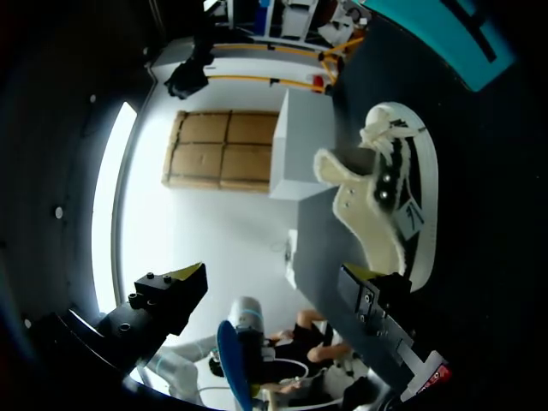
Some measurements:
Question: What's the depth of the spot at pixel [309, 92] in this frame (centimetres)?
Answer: Looking through the camera, the spot at pixel [309, 92] is about 46.8 cm away.

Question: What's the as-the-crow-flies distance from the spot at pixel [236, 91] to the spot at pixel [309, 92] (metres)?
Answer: As the crow flies, the spot at pixel [236, 91] to the spot at pixel [309, 92] is 1.686 m.

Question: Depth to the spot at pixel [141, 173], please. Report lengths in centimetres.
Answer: Seen from the camera, the spot at pixel [141, 173] lies at a depth of 153.4 cm.

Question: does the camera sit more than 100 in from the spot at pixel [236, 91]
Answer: No.

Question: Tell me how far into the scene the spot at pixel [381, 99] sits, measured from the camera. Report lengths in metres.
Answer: From where the picture was taken, the spot at pixel [381, 99] is about 0.246 m away.

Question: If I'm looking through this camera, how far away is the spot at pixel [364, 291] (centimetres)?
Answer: The camera sees the spot at pixel [364, 291] at a depth of 7.6 cm.

